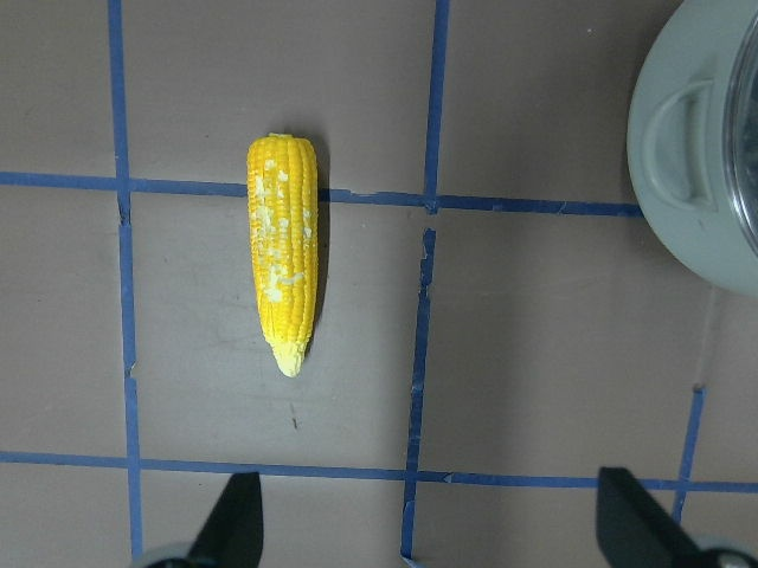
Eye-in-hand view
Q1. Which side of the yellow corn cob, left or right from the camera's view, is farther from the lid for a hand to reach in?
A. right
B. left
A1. B

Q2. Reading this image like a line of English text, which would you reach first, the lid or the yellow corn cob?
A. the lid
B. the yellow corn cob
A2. B

